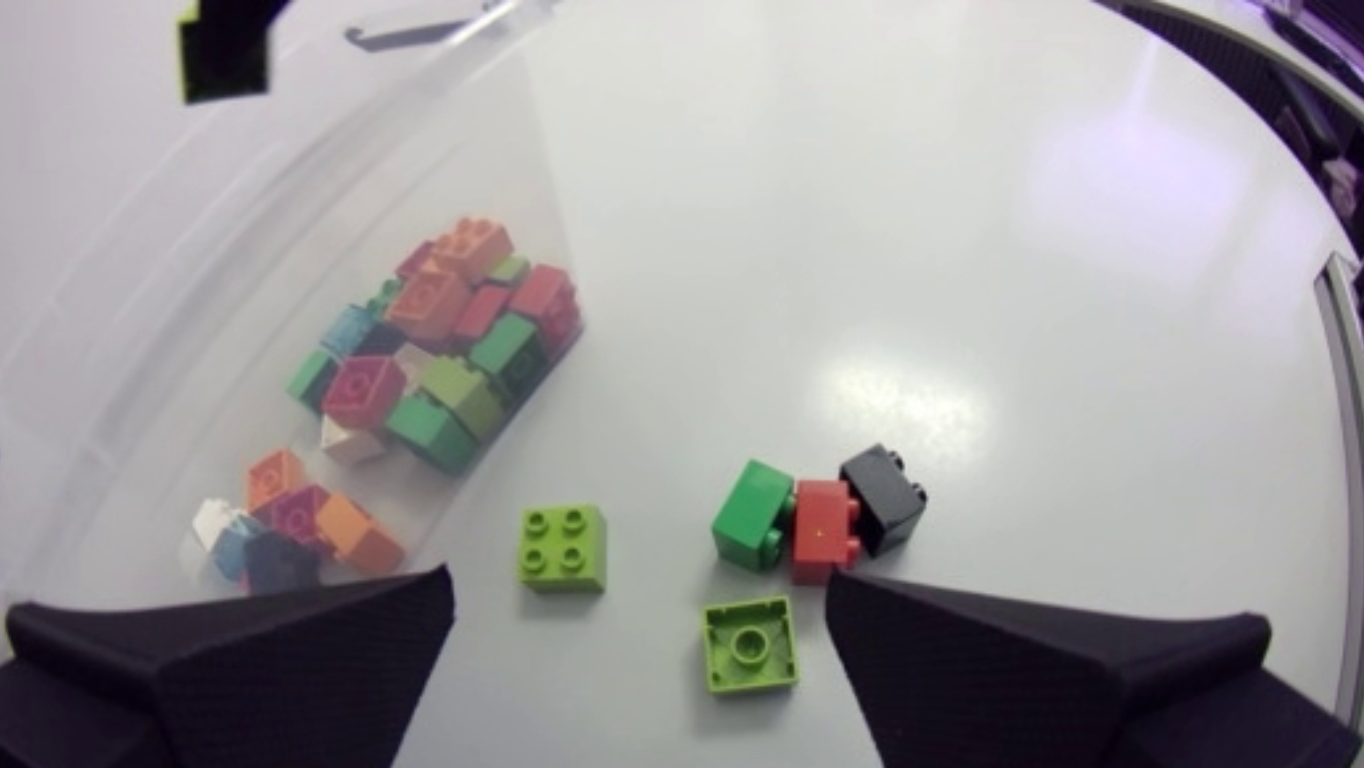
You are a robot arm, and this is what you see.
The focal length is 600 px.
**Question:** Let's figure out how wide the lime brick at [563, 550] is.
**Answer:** about 3.5 cm

